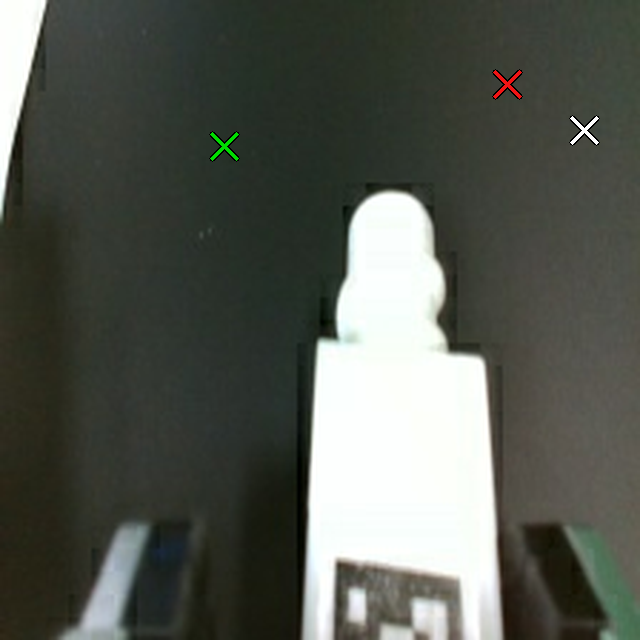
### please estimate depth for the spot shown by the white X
137mm

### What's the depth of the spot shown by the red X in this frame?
143mm

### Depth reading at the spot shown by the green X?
136mm

